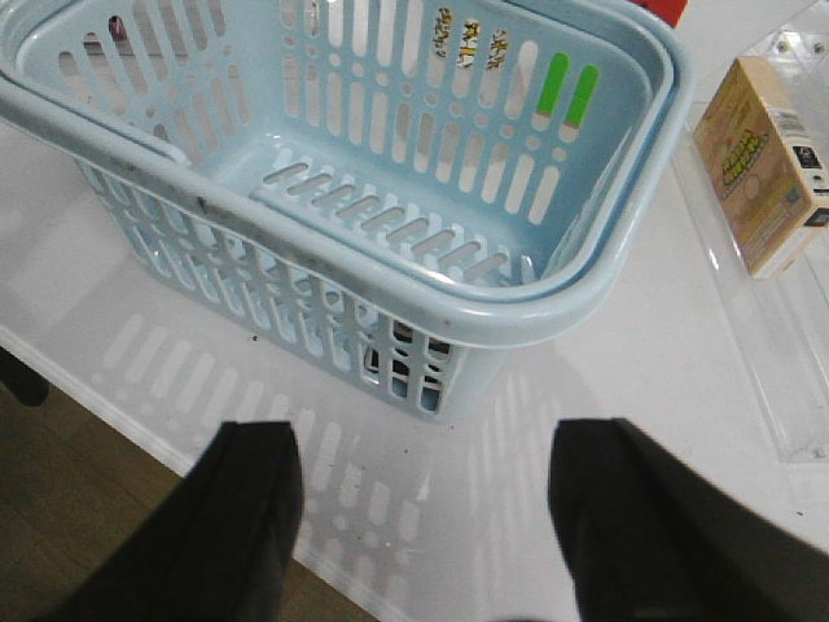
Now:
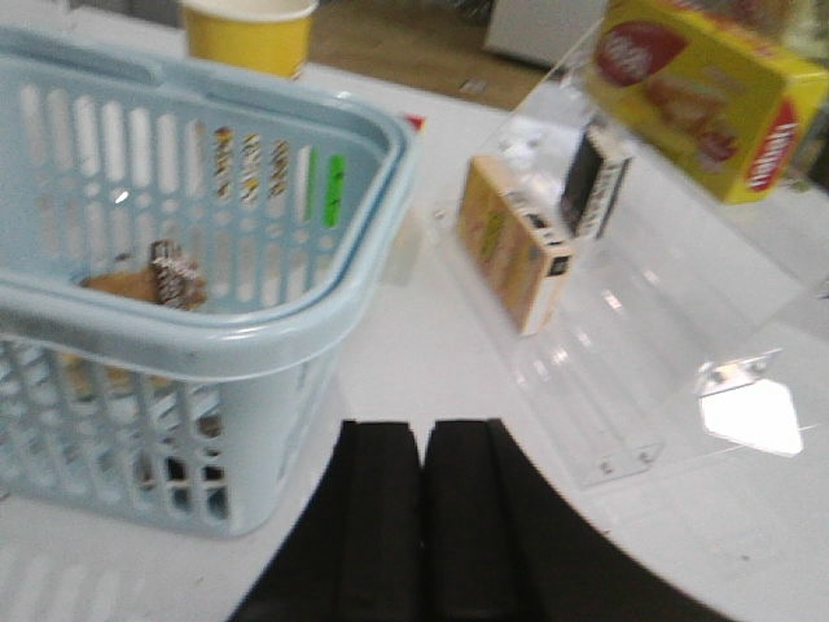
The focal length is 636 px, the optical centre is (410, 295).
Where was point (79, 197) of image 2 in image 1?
[322, 66]
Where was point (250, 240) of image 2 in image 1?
[483, 135]
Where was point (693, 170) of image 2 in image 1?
out of view
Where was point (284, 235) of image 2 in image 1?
[516, 138]
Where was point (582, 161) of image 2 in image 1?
out of view
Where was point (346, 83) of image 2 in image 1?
out of view
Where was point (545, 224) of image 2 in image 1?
[816, 164]
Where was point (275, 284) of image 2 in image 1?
[497, 181]
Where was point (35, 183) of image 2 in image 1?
[289, 42]
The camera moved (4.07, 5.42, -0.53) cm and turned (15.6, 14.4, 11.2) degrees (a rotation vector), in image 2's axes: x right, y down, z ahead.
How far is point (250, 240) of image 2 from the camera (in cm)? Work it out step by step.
Same point in image 1: (483, 135)
Lens distortion: small
Corrected for the turn = (483, 135) rotated by (-15.6, -14.4, -11.2) degrees = (307, 316)
Disparity in y = 316 - 240 = 76 px
Pixels from centre = 316 - 295 = 21 px
Depth = (focal length · move down - pixels from centre · move ahead) / disparity = (636 · 5.42 - 21 · (-0.53)) / 76 = (3447.12 - (-11.13)) / 76 = 3458.25 / 76 = 45.5 cm
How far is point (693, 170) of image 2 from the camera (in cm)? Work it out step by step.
Same point in image 1: out of view, so can't triangulate
Depth by eye ≈ 46.7 cm
